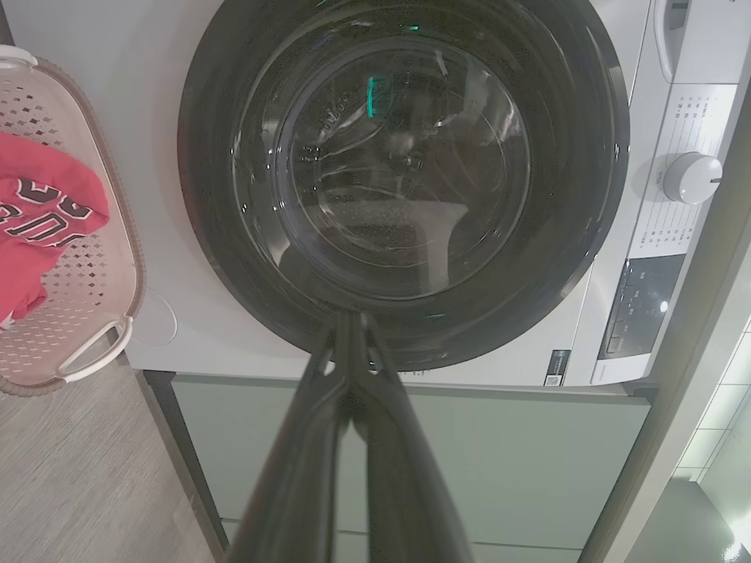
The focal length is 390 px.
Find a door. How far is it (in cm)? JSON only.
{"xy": [402, 175], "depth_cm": 49.1}
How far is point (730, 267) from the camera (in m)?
0.491
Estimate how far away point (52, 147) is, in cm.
42.6
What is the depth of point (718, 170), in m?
0.420
